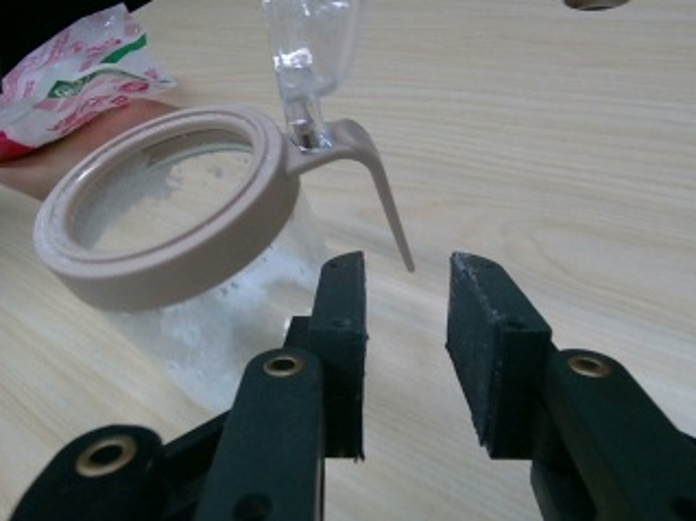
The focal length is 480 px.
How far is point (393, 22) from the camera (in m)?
0.411
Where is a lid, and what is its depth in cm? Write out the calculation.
Pixel: (210, 214)
Edges: (50, 269), (284, 152)
Apparent size = √((284 - 50)² + (269 - 152)²) = 262 px
Real size ≈ 7.1 cm
Depth = focal length · real size / apparent size = 480 · 7.1 / 262 = 13.0 cm
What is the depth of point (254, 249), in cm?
13.1
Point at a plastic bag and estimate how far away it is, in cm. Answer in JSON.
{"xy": [88, 70], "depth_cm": 30.6}
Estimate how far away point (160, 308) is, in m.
0.127
